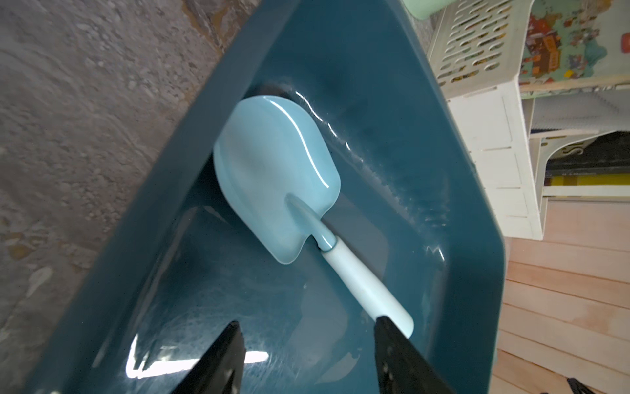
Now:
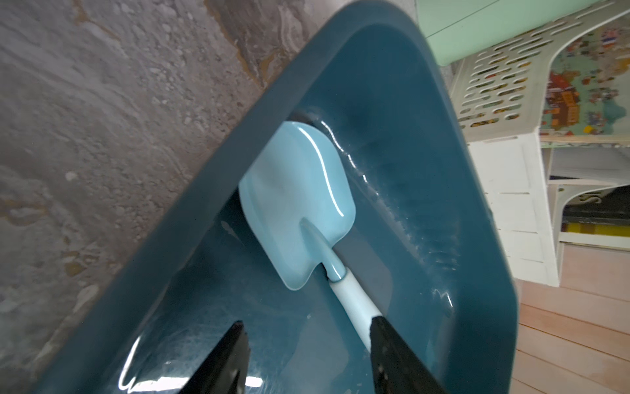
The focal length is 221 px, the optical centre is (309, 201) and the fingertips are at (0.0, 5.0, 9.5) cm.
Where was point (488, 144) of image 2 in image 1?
[468, 98]
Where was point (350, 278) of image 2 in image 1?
[342, 246]
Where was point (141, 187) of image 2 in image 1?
[86, 161]
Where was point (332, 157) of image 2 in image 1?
[311, 128]
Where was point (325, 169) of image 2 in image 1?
[304, 142]
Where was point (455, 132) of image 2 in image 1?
[433, 89]
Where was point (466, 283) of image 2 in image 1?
[456, 237]
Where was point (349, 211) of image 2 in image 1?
[334, 181]
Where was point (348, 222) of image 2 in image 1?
[334, 192]
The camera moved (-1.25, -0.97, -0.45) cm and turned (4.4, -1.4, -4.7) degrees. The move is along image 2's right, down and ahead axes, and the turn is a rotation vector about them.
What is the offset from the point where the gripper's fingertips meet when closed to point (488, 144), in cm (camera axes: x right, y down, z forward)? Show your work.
Match in image 1: (468, 98)
Lens distortion: small, but non-square pixels can throw off triangulation
Depth ≈ 21.2 cm
Right of the camera ≈ 17.2 cm
Down from the camera ≈ -5.1 cm
From the fingertips = (right, down, depth) − fingertips = (17.2, -5.1, 21.2) − (0.0, 5.0, 9.5) = (17.2, -10.1, 11.7) cm
Between the fingers? no
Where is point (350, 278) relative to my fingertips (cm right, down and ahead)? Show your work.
Match in image 1: (342, 246)
Lens distortion: small
Without the rotation = (342, 246) rotated by (-4.4, 1.4, 4.7) degrees = (344, 267)
Shift in y = 267 − 278 = -11 px
Pixels from centre = 267 − 201 = 66 px
Depth = (focal length × move down − pixels from centre × move ahead) ÷ shift = (221 × (-0.97) − 66 × (-0.45)) ÷ (-11) = (-214.37 − (-29.7)) ÷ (-11) = -184.67 ÷ (-11) = 16.8 cm
Right of the camera ≈ 3.1 cm
Down from the camera ≈ 5.4 cm
From the fingertips = (right, down, depth) − fingertips = (3.1, 5.4, 16.8) − (0.0, 5.0, 9.5) = (3.1, 0.4, 7.3) cm
Between the fingers? no
